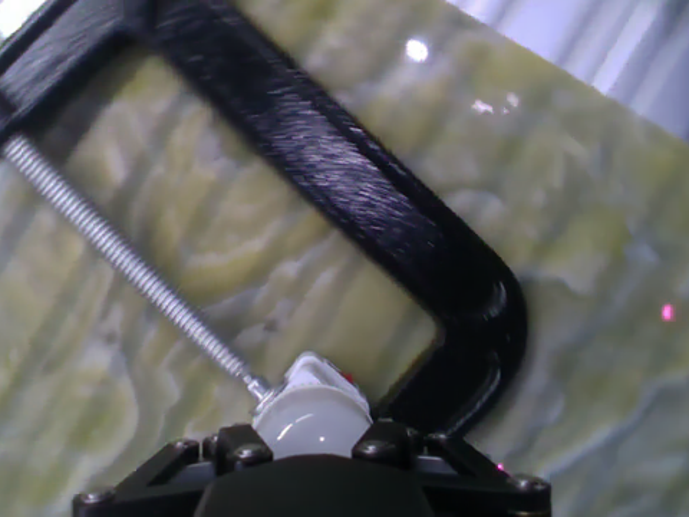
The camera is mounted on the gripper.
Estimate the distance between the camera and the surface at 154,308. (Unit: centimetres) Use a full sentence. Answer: The estimated depth of the surface at 154,308 from the camera is 32.8 centimeters.
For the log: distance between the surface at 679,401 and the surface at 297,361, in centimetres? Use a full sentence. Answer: The straight-line distance between the surface at 679,401 and the surface at 297,361 is 19.4 centimeters.
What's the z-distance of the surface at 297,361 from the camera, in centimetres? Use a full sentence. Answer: The z-distance from the camera to the surface at 297,361 is 32.3 centimeters.
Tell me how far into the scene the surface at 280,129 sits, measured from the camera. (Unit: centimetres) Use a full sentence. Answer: The camera sees the surface at 280,129 at a depth of 31.7 centimeters.
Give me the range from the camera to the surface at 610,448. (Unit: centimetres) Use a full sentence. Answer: The estimated depth of the surface at 610,448 from the camera is 33.5 centimeters.
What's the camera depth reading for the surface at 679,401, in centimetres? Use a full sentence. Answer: From the lens, the surface at 679,401 is about 33.6 centimeters away.
